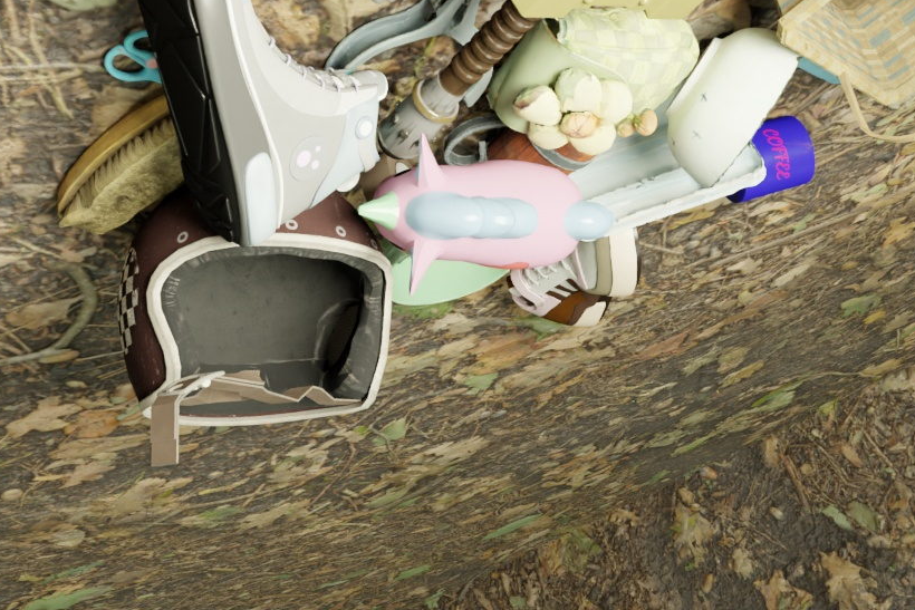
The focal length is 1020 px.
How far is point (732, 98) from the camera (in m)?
0.878
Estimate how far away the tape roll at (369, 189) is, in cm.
92.9
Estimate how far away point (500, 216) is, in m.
0.772
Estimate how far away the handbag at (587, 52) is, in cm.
85.1
